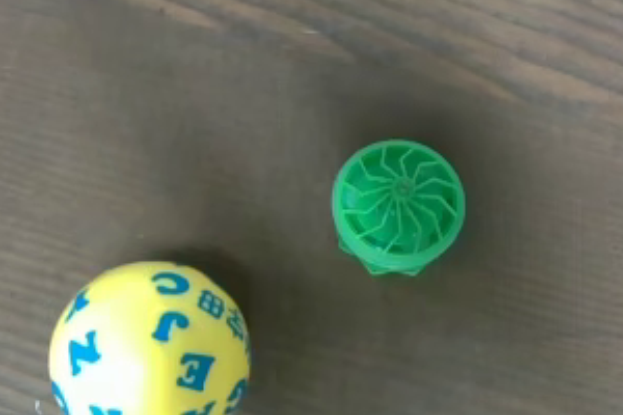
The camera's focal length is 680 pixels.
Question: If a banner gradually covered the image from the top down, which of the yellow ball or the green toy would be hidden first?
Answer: The green toy.

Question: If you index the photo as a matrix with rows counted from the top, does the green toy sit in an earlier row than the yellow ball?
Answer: Yes.

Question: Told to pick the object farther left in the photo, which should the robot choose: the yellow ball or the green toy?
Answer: The yellow ball.

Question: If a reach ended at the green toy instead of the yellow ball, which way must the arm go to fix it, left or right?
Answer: Left.

